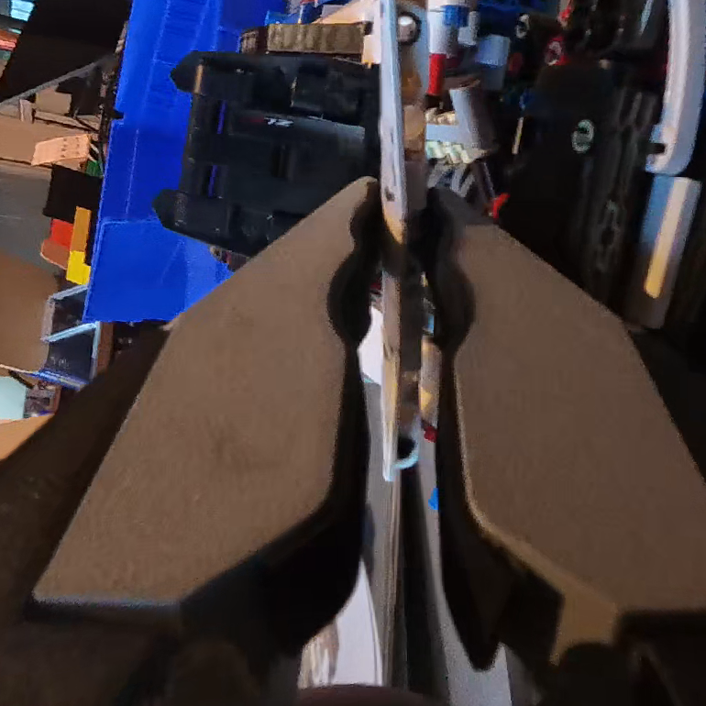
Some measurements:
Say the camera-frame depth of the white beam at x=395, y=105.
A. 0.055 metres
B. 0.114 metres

B.

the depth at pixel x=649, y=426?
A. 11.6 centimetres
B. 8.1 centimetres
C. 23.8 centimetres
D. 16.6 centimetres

B.

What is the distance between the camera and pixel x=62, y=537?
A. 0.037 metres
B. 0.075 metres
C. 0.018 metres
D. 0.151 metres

B.

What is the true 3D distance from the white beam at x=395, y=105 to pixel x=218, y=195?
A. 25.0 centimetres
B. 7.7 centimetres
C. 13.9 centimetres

B.

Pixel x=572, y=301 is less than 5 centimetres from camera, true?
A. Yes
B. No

B.

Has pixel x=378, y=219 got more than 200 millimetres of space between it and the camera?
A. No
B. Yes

A.

